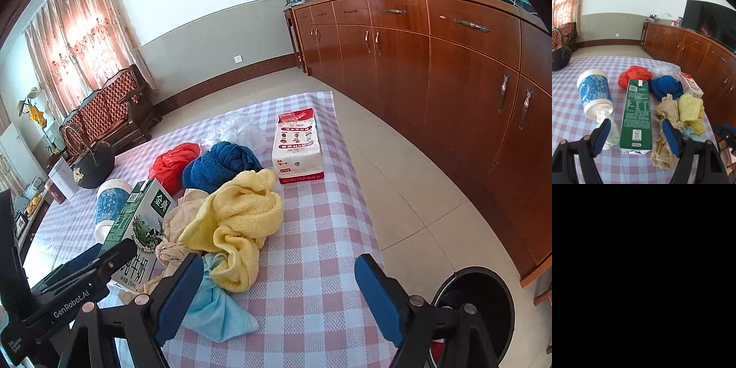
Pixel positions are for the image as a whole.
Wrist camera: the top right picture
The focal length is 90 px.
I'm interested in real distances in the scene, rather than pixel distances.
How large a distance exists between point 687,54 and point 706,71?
13.53 inches

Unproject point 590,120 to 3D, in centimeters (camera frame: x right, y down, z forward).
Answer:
(-10.5, 5.5, 14.4)

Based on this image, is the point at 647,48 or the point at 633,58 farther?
the point at 647,48

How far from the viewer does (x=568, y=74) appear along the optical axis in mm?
234

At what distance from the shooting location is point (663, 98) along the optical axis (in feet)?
0.60

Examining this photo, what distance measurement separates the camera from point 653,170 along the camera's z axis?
0.10 meters

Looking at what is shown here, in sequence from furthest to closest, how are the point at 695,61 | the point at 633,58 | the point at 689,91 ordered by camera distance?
1. the point at 695,61
2. the point at 633,58
3. the point at 689,91

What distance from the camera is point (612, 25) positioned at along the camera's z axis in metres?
1.73

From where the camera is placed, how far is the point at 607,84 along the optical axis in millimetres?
169

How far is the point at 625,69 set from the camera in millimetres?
310

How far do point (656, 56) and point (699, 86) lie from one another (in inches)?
41.95

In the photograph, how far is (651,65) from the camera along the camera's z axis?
0.38m

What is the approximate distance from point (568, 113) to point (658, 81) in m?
0.23

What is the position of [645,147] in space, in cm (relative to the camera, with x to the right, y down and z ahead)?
(0.3, 6.2, 8.6)

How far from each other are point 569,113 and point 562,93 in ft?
0.27

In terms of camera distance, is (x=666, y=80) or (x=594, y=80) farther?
(x=666, y=80)

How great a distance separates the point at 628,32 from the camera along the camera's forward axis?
205.4cm
